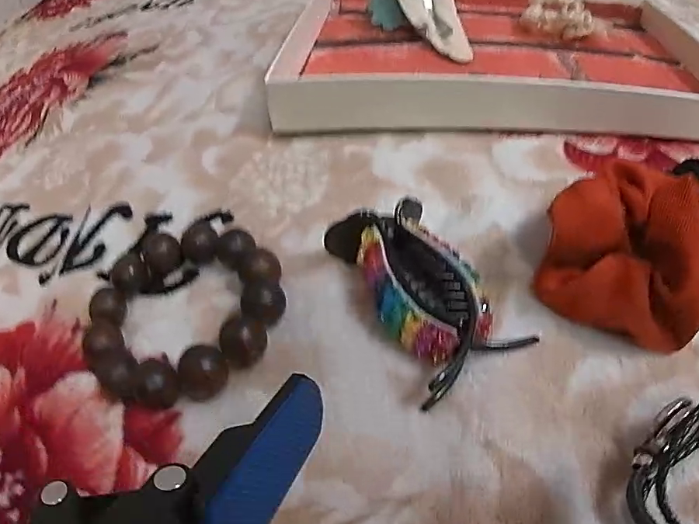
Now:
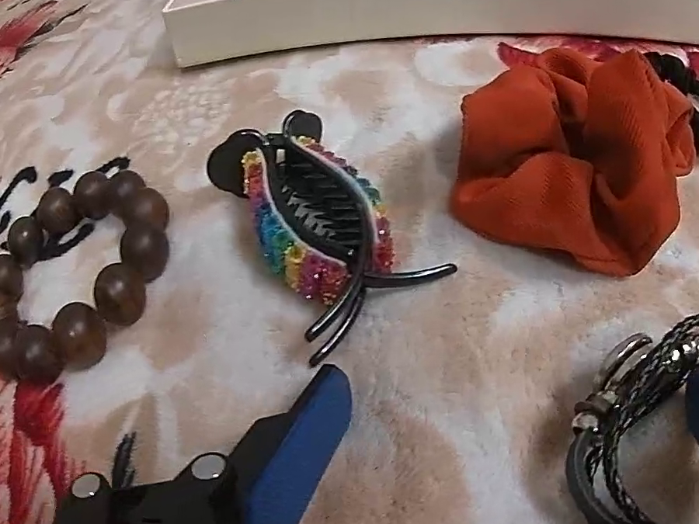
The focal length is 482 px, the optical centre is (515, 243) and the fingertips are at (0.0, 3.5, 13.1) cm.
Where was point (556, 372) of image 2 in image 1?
[617, 423]
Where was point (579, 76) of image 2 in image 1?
[639, 185]
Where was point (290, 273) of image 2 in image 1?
[406, 336]
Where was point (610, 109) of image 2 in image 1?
[668, 224]
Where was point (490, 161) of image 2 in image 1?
[571, 258]
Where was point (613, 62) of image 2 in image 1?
[668, 180]
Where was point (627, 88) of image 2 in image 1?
[682, 208]
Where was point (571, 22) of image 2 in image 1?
[625, 124]
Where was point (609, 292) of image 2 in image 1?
[658, 364]
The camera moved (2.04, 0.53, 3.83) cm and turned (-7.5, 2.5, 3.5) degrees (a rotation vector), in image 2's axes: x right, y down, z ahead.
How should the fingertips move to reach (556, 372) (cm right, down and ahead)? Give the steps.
Match in image 1: (617, 423)
Lens distortion: too large to triangulate
Depth by eye: about 12.5 cm
Right of the camera = (x - centre x) * depth / focal length = (556 - 515) * 12.5 / 482 = 1.1 cm
Down from the camera = (y - centre y) * depth / focal length = (372 - 243) * 12.5 / 482 = 3.3 cm
From the fingertips = (right, down, depth) - fingertips = (1.1, 3.3, 12.5) - (0.0, 3.5, 13.1) = (1.1, -0.2, -0.6) cm
Between the fingers? yes
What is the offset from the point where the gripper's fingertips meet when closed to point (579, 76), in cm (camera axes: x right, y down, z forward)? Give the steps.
Match in image 1: (639, 185)
Lens distortion: too large to triangulate
Depth by eye: about 17.3 cm
Right of the camera: about 2.4 cm
Down from the camera: about -6.3 cm
From the fingertips = (right, down, depth) - fingertips = (2.4, -6.3, 17.3) - (0.0, 3.5, 13.1) = (2.4, -9.8, 4.2) cm
Between the fingers? no
